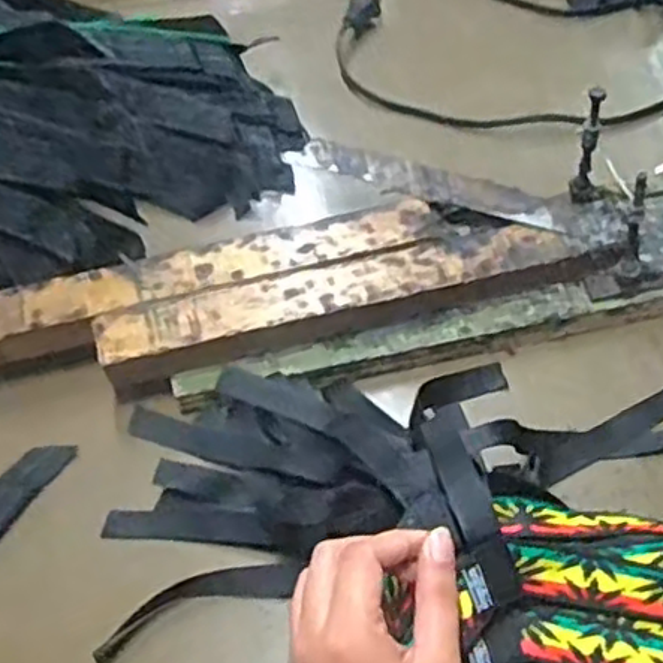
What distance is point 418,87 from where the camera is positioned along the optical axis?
0.743 m

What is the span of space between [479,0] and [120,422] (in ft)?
1.631

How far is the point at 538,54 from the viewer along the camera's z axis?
0.741 m

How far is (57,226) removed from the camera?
577 mm

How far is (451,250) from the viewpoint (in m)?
0.543

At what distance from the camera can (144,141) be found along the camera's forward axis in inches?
25.07

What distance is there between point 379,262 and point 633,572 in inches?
9.86

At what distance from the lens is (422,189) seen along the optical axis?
584mm

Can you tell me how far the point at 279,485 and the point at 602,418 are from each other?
191mm

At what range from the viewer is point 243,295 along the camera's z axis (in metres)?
0.542

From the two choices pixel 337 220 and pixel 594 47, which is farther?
pixel 594 47

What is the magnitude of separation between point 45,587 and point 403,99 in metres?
0.460

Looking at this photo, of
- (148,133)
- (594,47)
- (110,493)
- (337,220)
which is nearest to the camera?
(110,493)

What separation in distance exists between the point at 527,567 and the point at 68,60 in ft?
1.389

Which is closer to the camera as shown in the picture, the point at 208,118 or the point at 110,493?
the point at 110,493

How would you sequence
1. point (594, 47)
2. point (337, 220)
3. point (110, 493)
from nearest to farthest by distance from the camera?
point (110, 493), point (337, 220), point (594, 47)

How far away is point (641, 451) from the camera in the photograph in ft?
1.565

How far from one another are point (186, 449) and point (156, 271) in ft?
0.367

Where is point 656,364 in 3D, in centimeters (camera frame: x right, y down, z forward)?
(19.8, 1.9, 51.0)

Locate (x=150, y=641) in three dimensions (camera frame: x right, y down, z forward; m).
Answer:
(-0.094, 0.162, 0.451)

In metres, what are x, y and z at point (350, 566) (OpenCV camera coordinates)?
(0.008, 0.095, 0.345)

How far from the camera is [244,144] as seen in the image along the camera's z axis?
664mm
